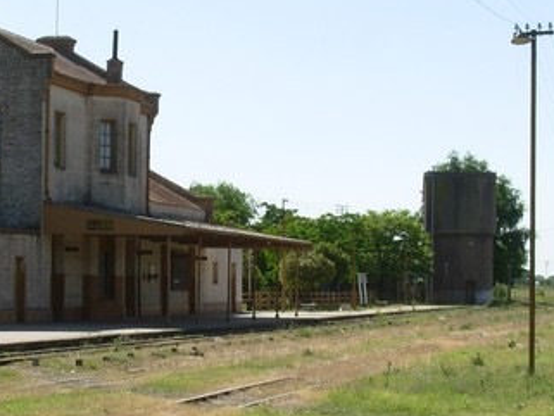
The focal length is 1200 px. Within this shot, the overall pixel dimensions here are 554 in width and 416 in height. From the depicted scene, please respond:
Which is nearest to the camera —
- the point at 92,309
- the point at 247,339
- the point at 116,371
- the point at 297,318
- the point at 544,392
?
the point at 544,392

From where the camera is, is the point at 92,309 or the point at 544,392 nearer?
the point at 544,392

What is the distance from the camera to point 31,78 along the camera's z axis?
131 ft

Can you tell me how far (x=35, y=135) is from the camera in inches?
1559

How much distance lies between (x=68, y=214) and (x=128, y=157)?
20.5 ft

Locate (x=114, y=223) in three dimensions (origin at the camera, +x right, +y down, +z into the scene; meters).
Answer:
(-5.27, 0.50, 38.64)

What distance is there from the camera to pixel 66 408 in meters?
16.0

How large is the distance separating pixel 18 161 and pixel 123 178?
5.40 m

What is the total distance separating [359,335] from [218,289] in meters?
16.9

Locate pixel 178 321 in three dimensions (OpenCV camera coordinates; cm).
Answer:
(-356, 412, 4305)

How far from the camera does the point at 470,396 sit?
60.9ft

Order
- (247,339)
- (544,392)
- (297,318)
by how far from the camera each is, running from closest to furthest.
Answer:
1. (544,392)
2. (247,339)
3. (297,318)

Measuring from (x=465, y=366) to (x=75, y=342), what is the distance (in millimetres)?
10753

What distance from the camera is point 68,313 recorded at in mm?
40955

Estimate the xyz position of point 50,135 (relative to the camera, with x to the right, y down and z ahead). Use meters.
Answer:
(-7.61, -2.44, 40.07)

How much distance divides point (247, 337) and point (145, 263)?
1074cm

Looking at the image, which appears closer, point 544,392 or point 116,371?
point 544,392

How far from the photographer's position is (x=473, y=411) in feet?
54.4

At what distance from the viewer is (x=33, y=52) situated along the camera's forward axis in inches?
1570

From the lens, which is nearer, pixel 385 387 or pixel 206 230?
pixel 385 387

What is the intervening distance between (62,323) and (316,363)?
605 inches

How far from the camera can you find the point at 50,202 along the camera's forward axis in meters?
39.5

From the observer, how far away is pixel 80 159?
140 feet
